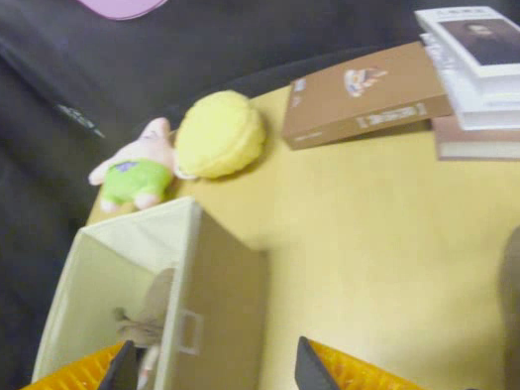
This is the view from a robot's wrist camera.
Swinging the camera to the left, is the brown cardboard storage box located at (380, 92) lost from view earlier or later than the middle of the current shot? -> Earlier
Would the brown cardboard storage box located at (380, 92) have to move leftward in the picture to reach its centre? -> Yes
